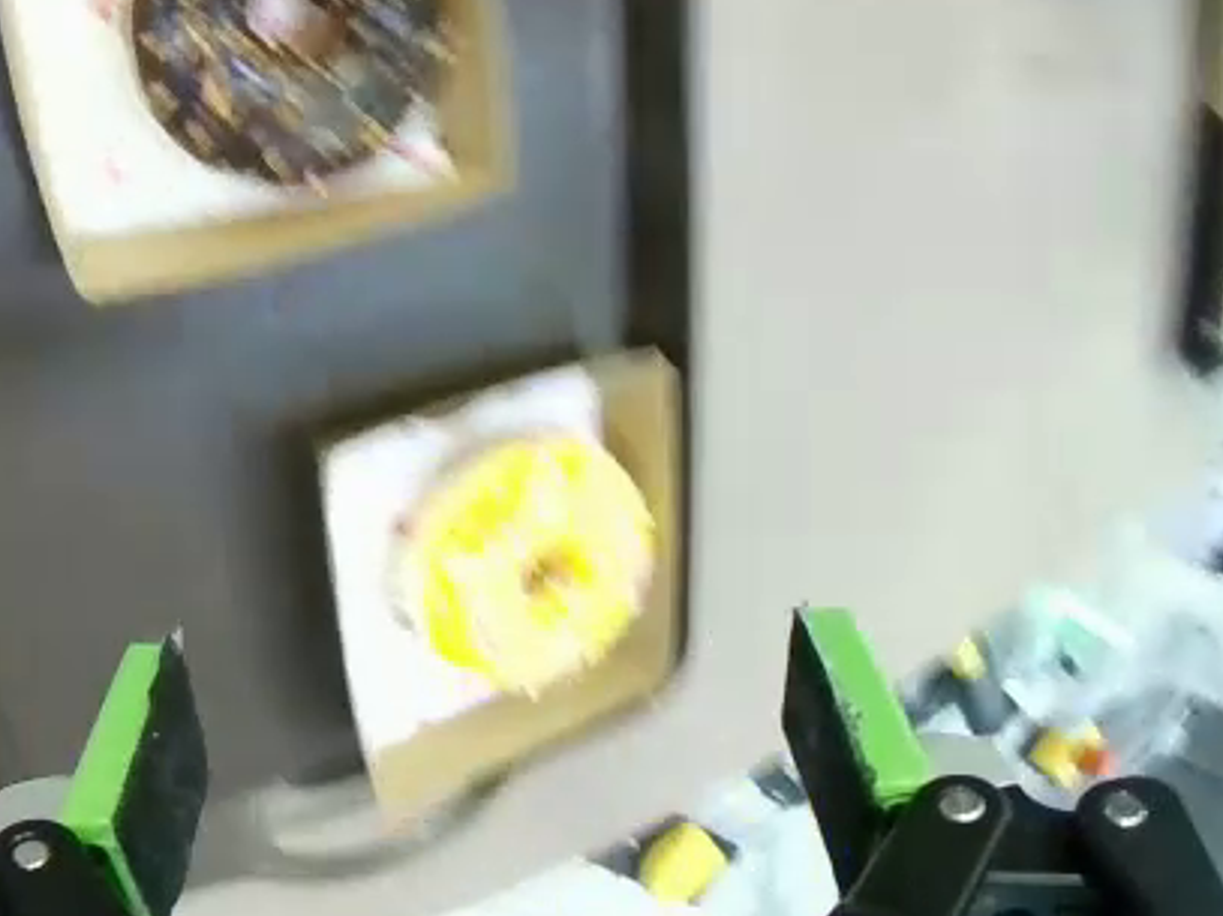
The real width of the yellow donut is roughly 89 mm.
The distance of the yellow donut near (x=524, y=572) from the large black tray near (x=76, y=476) is about 152 mm.
